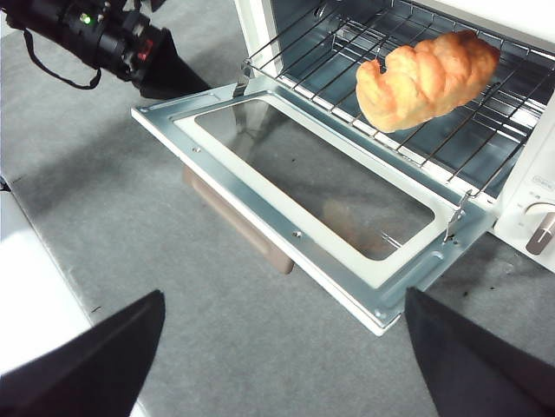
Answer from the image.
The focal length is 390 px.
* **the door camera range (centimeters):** 29
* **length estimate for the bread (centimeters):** 11
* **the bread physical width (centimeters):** 6
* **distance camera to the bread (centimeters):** 29
